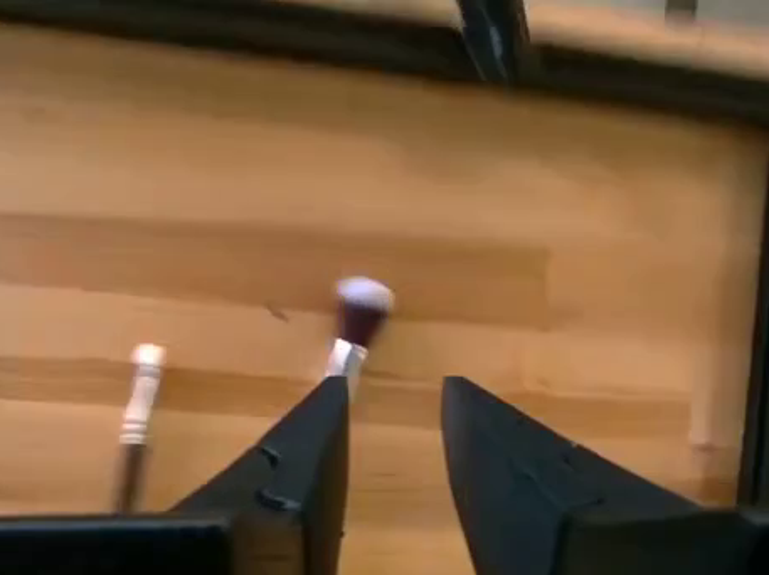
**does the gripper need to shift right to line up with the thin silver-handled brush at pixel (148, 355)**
no

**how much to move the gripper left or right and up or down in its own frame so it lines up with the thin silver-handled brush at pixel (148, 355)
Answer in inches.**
In the gripper frame, pointing the fingers straight at the thin silver-handled brush at pixel (148, 355) calls for a shift of 3.5 inches left and 1.4 inches down.

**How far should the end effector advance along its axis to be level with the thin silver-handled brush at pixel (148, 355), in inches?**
The thin silver-handled brush at pixel (148, 355) is 3.6 inches ahead.

